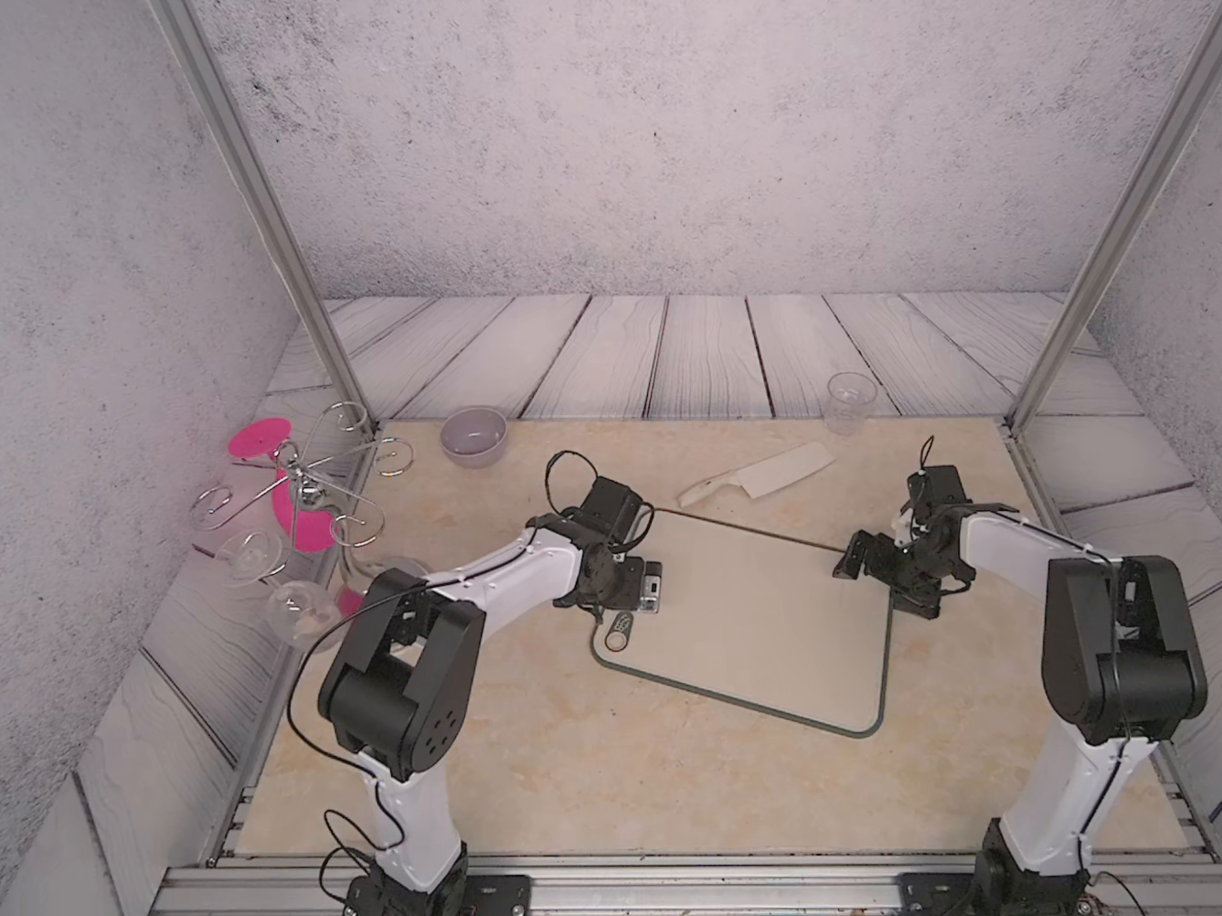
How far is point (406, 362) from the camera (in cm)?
117.5
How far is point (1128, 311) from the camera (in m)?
0.991
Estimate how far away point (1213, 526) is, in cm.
84.7
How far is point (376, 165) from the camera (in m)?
0.930
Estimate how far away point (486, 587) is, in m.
0.563
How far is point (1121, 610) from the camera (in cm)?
56.7
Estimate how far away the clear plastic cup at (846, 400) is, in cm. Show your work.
Physical size ≈ 11.4 cm
Opposite edges: (835, 432), (858, 369)
Size in pixels = √((858 − 835)² + (432 − 369)²) = 67 px
Focal length ≈ 690 px
Distance = focal length × physical size ÷ size in pixels = 690 × 11.4 ÷ 67 = 117.4 cm
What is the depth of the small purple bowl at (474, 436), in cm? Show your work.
Physical size ≈ 11.4 cm
Opposite edges: (440, 436), (508, 436)
Size in pixels = 508 − 440 = 68 px
Distance = focal length × physical size ÷ size in pixels = 690 × 11.4 ÷ 68 = 115.7 cm
